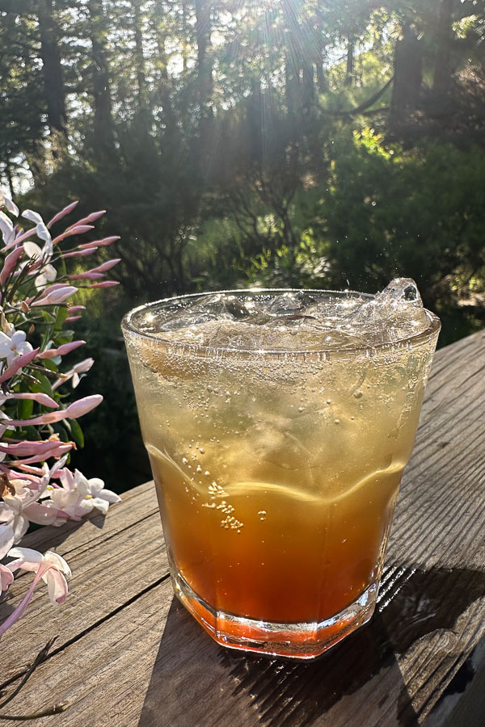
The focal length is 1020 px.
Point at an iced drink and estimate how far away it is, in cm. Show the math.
Pixel: (279, 450)
Endpoints: (266, 650), (288, 292)
Span in the image = √((288 - 266)² + (650 - 292)²) = 359 px
Physical span ≈ 10.2 cm
Depth = focal length · physical span / span in the image = 1020 · 10.2 / 359 = 29.0 cm
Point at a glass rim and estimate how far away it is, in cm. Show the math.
Pixel: (276, 353)
Endpoints: (121, 321), (434, 334)
Span in the image = √((434 - 121)² + (334 - 321)²) = 313 px
Physical span ≈ 8.4 cm
Depth = focal length · physical span / span in the image = 1020 · 8.4 / 313 = 27.4 cm
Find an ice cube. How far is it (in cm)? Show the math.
Pixel: (205, 312)
Endpoints: (160, 325), (243, 304)
Span in the image = √((243 - 160)² + (325 - 304)²) = 86 px
Physical span ≈ 2.9 cm
Depth = focal length · physical span / span in the image = 1020 · 2.9 / 86 = 34.4 cm
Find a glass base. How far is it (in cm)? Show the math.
Pixel: (276, 632)
Endpoints: (188, 611), (366, 622)
Span in the image = √((366 - 188)² + (622 - 611)²) = 178 px
Physical span ≈ 5.2 cm
Depth = focal length · physical span / span in the image = 1020 · 5.2 / 178 = 29.8 cm
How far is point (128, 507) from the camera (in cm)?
37.3
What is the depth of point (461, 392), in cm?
47.8
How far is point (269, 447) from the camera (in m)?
0.275
